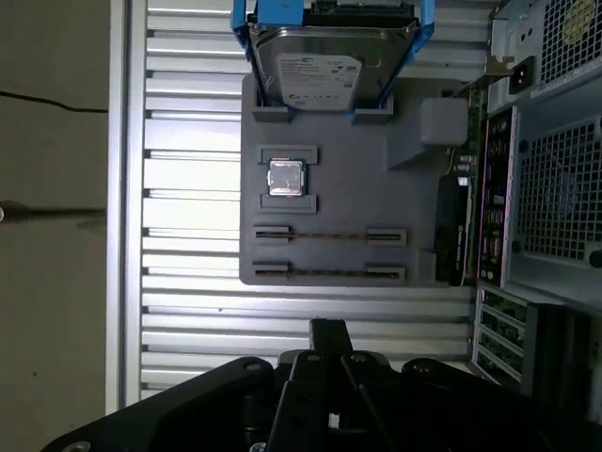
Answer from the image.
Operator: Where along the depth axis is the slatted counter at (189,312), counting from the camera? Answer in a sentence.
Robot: The camera's distance to the slatted counter at (189,312) comes out to 0.379 m.
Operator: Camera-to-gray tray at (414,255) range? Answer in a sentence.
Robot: Measured from the camera, the gray tray at (414,255) is 0.366 m away.
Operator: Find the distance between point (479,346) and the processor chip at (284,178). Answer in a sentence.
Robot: Between point (479,346) and the processor chip at (284,178), the distance is 0.248 m.
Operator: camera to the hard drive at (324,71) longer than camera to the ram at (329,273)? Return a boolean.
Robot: false
